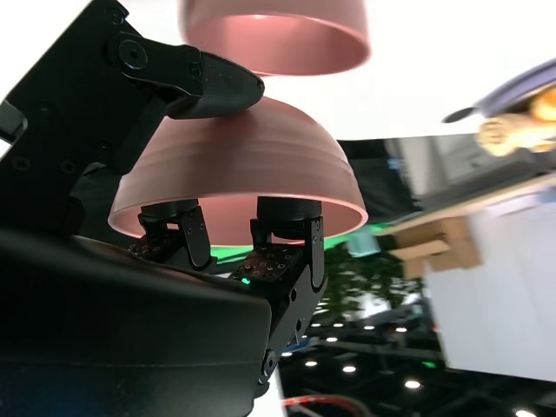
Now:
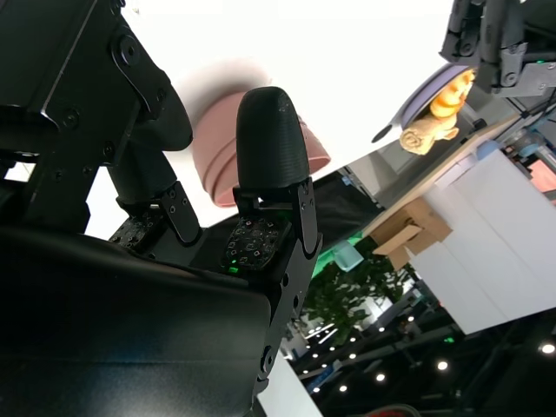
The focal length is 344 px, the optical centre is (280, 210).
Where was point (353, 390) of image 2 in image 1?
[318, 369]
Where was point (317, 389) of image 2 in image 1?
[288, 354]
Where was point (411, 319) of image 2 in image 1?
[400, 330]
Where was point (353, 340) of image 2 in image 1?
[337, 325]
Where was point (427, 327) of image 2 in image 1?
[413, 344]
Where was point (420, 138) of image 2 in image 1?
[503, 134]
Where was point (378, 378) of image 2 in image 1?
[345, 369]
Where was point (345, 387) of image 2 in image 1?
[312, 364]
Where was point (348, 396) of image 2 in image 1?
[312, 373]
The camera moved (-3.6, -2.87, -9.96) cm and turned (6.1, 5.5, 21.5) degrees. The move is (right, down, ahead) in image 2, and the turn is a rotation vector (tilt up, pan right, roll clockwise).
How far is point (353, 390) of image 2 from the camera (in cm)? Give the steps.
Match in image 1: (318, 369)
Lens distortion: small
Without the rotation = (318, 369) rotated by (-6.1, -5.5, -21.5) degrees = (351, 392)
Disparity in x = 351 - 353 = -2 px, too small to triangulate
Depth ~ 392.2 cm
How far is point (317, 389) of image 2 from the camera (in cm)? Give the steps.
Match in image 1: (288, 354)
Lens distortion: small
Without the rotation = (288, 354) rotated by (-6.1, -5.5, -21.5) degrees = (317, 390)
Disparity in y = 390 - 389 = 1 px, too small to triangulate
Depth ~ 395.6 cm
